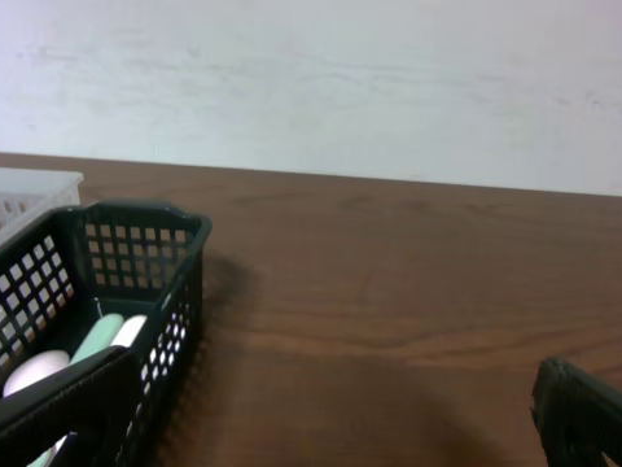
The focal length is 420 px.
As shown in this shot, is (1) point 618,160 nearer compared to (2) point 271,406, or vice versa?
(2) point 271,406

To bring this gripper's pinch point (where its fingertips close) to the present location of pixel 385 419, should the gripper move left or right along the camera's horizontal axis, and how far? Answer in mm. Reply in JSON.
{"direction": "right", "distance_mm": 45}

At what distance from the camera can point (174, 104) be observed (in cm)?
58.5

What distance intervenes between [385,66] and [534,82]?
0.641 ft

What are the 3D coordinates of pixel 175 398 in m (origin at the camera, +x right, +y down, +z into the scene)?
(-0.092, 0.113, 0.291)

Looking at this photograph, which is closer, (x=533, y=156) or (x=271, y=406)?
(x=271, y=406)

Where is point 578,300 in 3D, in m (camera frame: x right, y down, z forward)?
(0.258, 0.064, 0.389)

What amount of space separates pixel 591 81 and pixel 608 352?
1.211 feet

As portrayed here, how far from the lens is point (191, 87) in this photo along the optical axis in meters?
0.568

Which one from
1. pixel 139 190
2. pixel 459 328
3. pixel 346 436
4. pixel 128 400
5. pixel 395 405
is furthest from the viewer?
pixel 139 190

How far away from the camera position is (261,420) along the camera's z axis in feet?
0.910

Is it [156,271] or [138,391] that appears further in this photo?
[156,271]

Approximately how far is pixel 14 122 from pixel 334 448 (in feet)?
2.140

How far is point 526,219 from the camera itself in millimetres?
524

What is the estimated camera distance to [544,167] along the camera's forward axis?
0.587m

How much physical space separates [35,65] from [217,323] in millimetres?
481

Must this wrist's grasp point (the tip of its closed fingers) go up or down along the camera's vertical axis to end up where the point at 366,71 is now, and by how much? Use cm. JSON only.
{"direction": "up", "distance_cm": 24.2}

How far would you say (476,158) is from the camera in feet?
1.934

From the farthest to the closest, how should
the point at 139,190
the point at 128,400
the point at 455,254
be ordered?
the point at 139,190 > the point at 455,254 > the point at 128,400

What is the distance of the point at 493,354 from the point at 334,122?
37.0cm

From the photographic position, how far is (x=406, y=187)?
0.600 m

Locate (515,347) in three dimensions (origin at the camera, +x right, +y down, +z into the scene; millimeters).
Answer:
(168, 93, 337)

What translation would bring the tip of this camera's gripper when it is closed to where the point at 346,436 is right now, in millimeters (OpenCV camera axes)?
(18, 96, 174)

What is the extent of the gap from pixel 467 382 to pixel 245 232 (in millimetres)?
282

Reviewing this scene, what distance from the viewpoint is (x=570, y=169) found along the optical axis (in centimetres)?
58.4

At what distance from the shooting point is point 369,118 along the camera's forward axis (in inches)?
22.50

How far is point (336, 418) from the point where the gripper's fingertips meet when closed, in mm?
205
